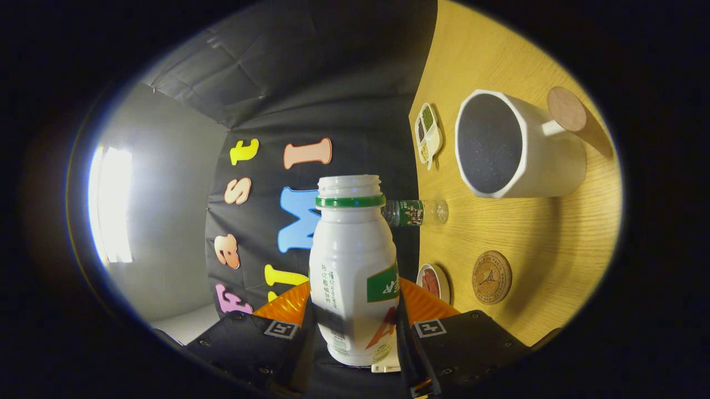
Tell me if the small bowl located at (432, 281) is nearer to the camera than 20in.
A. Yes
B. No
A
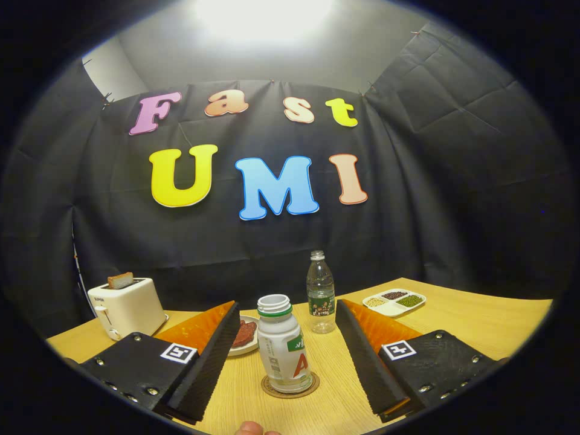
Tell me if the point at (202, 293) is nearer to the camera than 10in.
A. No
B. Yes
A
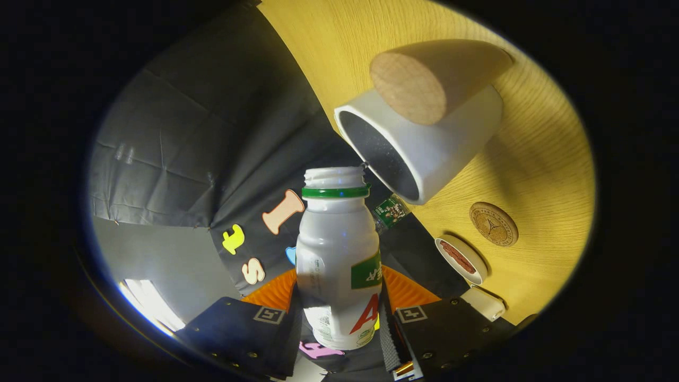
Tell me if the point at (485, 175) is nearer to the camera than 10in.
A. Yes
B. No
A
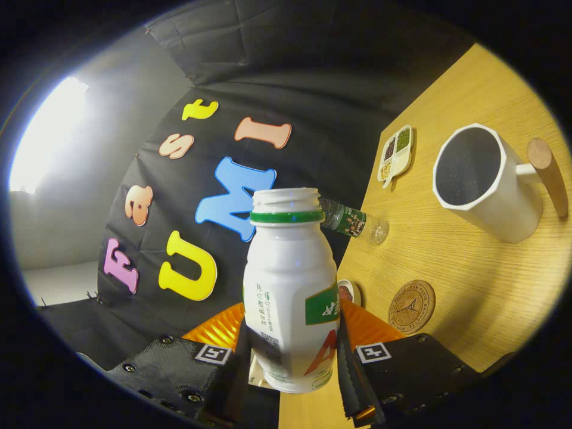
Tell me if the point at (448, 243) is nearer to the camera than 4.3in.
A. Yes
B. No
B
